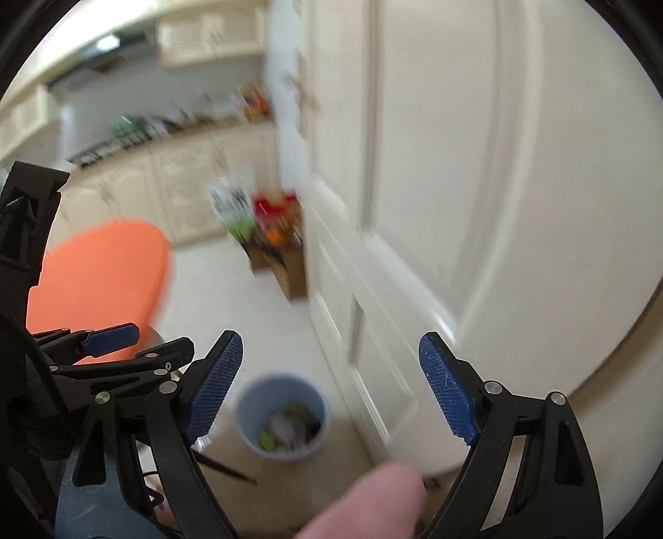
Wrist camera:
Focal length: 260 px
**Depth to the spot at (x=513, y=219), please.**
0.170 metres

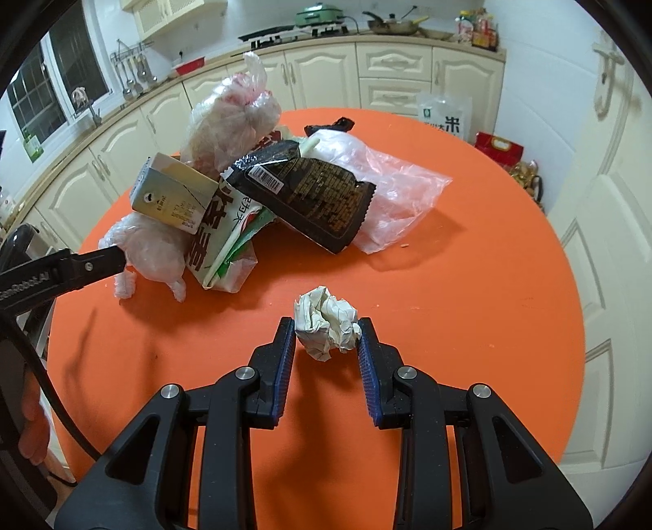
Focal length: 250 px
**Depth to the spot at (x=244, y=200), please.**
0.148 metres

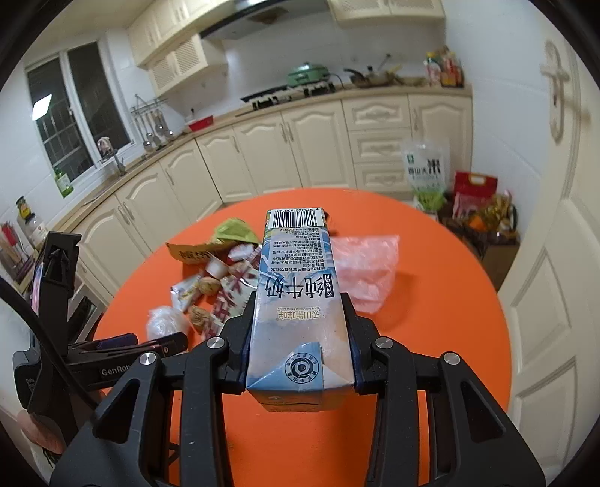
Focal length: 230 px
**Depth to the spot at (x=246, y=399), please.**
0.161 metres

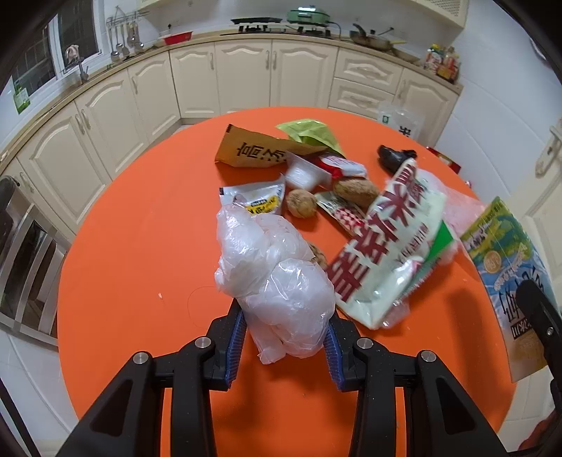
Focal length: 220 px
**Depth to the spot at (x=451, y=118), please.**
0.946 metres

